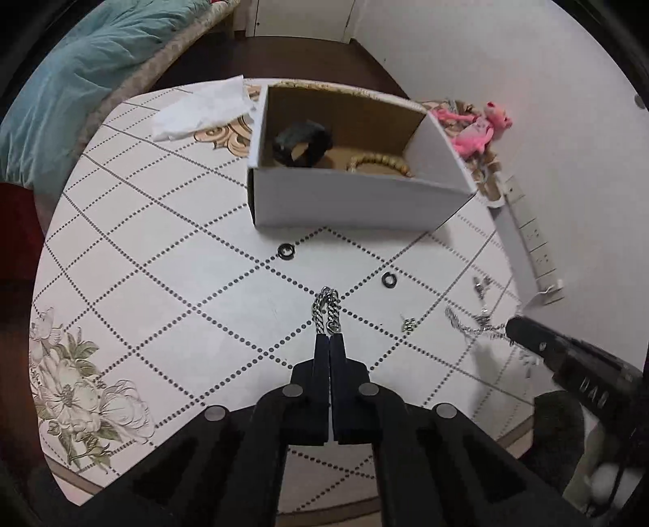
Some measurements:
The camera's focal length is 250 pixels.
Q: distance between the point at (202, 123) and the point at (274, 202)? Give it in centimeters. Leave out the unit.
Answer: 17.0
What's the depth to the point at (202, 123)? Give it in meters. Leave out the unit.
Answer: 0.222
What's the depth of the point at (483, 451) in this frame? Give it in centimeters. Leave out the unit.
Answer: 4.3
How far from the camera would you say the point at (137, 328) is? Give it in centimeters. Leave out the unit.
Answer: 14.6
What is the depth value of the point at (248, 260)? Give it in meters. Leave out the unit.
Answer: 0.186
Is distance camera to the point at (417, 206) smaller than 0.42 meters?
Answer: yes
